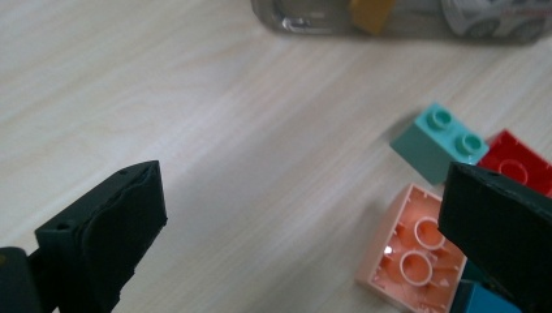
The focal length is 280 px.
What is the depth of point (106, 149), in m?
0.154
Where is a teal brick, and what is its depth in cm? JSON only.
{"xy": [435, 142], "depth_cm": 12.9}
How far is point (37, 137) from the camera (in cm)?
15.6
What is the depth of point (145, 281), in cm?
13.1
